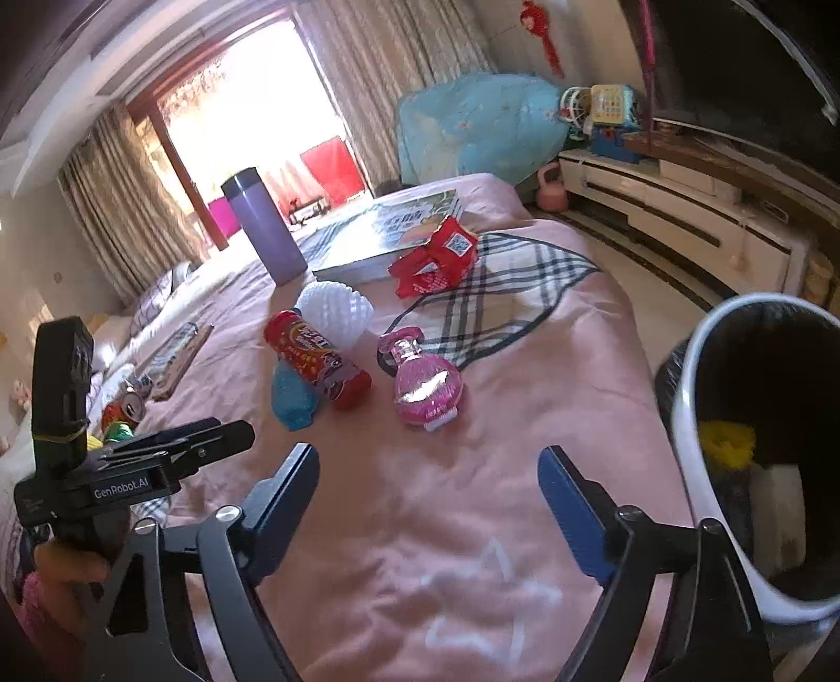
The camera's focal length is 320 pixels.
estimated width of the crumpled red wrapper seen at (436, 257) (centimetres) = 4
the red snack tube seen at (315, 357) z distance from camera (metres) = 0.20
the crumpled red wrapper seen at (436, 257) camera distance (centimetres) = 24
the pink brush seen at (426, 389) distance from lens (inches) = 7
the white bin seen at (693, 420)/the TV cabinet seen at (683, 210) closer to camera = white bin
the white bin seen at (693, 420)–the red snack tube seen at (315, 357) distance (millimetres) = 213
